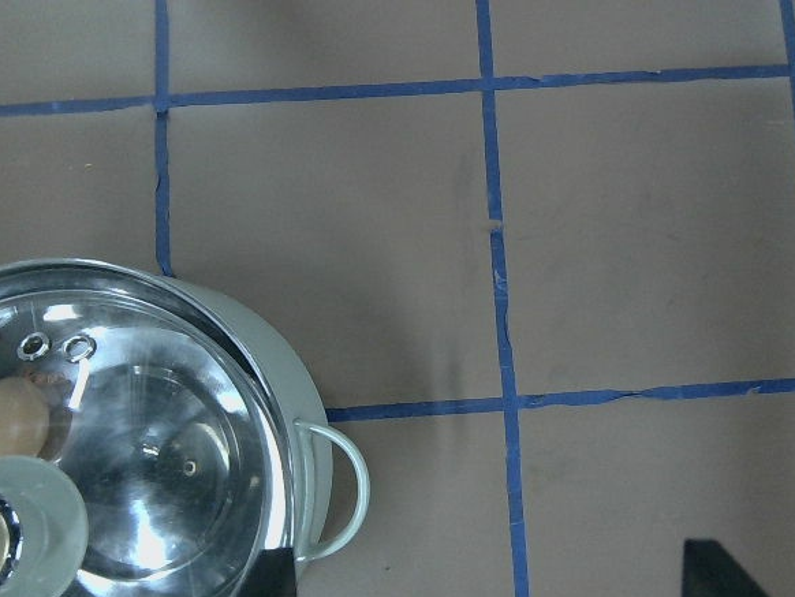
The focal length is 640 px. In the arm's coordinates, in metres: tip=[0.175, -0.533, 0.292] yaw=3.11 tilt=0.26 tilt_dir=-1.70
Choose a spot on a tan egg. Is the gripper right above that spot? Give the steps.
Tan egg: pixel (22, 410)
Going straight down, the gripper lands at: (447, 470)
Gap right in the image ≈ -0.260 m
Gap up in the image ≈ 0.047 m
Image right, in the arm's axes = (cos(yaw), sin(yaw)) = (cos(3.11), sin(3.11)) = (-1.000, 0.032)
Image up, in the arm's axes = (-sin(yaw), cos(yaw)) = (-0.032, -1.000)
Move = gap right * image right + gap up * image up = -0.260 * (-1.000, 0.032) + 0.047 * (-0.032, -1.000) = (0.258, -0.055) m
New position = tip + move = (0.175, -0.533) + (0.258, -0.055) = (0.433, -0.588) m
Length of the move = sqrt(0.258^2 + (-0.055)^2) = 0.264 m
Lined up (within 0.02 m)? 0.264 >= 0.02, so no
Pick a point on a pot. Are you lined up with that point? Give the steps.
Pot: pixel (165, 440)
Going straight down, the gripper lands at: (447, 470)
Gap right in the image ≈ -0.183 m
Gap up in the image ≈ 0.026 m
Image right, in the arm's axes = (cos(yaw), sin(yaw)) = (cos(3.11), sin(3.11)) = (-1.000, 0.032)
Image up, in the arm's axes = (-sin(yaw), cos(yaw)) = (-0.032, -1.000)
Move = gap right * image right + gap up * image up = -0.183 * (-1.000, 0.032) + 0.026 * (-0.032, -1.000) = (0.182, -0.032) m
New position = tip + move = (0.175, -0.533) + (0.182, -0.032) = (0.357, -0.565) m
Length of the move = sqrt(0.182^2 + (-0.032)^2) = 0.185 m
Lined up (within 0.02 m)? 0.185 >= 0.02, so no
